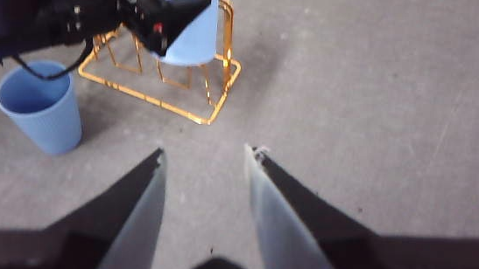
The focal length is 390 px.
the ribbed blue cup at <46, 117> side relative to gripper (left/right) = Left
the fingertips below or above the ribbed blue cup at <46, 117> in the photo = Below
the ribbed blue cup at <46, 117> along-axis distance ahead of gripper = 28.9 cm
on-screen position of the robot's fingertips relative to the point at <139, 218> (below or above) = Above
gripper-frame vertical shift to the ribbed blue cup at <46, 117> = Down by 12.3 cm
